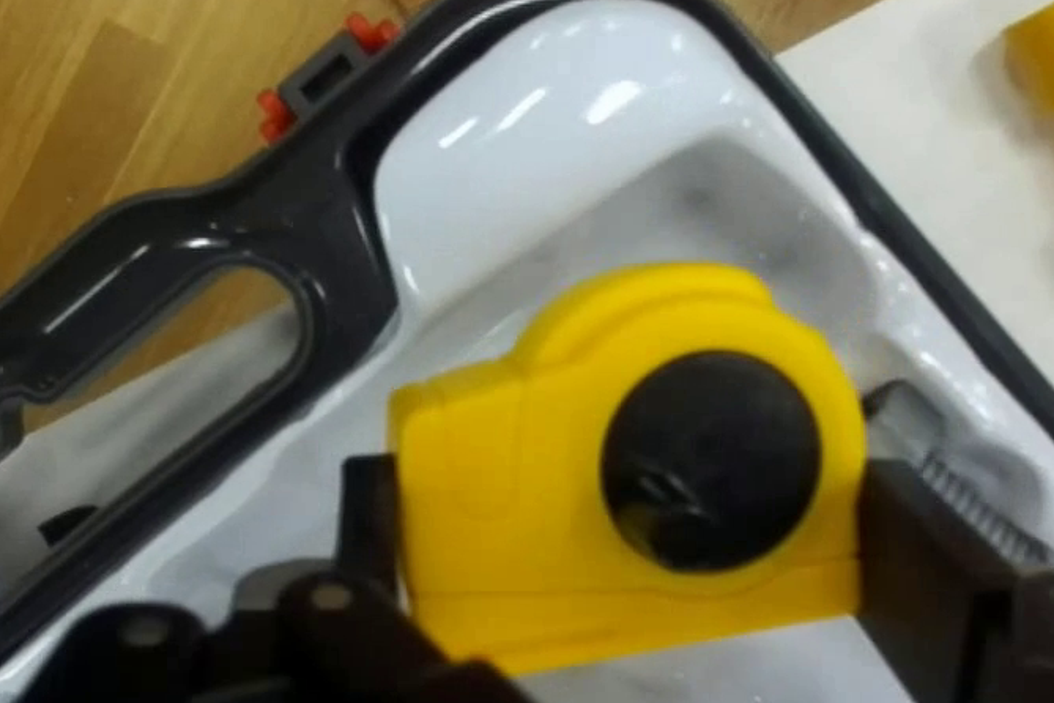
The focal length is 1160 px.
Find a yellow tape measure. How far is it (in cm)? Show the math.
Pixel: (632, 461)
Edge pixels: (593, 279), (660, 647)
Apparent size = √((660 - 593)² + (647 - 279)²) = 374 px
Physical size ≈ 5.1 cm
Depth = focal length × physical size / apparent size = 1160 × 5.1 / 374 = 15.8 cm
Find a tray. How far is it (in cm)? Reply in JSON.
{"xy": [577, 134], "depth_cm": 18.0}
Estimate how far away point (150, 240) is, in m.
0.196
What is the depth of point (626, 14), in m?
0.178
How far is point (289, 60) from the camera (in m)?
0.345
